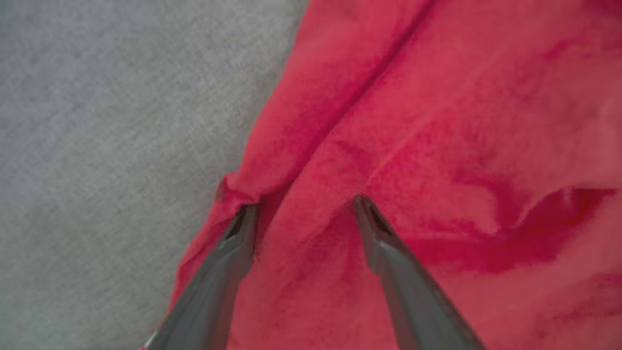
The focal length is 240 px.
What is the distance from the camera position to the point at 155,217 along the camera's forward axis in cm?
10.4

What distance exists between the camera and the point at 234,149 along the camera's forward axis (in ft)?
0.324

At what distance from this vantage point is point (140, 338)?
113mm

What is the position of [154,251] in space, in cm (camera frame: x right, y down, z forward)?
(-6.9, 3.6, 10.6)

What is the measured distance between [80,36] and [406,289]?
0.161m

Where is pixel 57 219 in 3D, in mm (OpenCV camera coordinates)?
(-120, 23, 108)

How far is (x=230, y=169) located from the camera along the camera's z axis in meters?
0.100

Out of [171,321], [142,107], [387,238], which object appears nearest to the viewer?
[171,321]

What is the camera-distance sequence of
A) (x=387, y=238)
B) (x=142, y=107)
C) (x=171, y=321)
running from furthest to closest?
(x=142, y=107) > (x=387, y=238) > (x=171, y=321)

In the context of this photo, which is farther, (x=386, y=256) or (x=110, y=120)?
(x=110, y=120)

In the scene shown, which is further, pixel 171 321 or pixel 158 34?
pixel 158 34

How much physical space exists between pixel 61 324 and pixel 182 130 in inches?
4.86

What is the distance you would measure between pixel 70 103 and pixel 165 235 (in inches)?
2.89

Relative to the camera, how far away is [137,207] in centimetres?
10.4

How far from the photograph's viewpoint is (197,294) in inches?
2.43

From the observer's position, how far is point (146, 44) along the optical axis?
0.098 metres

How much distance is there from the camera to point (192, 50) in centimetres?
9.6

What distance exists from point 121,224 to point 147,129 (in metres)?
0.045

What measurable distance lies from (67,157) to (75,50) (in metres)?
0.048

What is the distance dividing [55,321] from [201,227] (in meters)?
0.107

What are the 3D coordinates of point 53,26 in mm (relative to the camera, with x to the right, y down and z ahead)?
(-118, -67, 101)

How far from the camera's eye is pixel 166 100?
0.324 ft
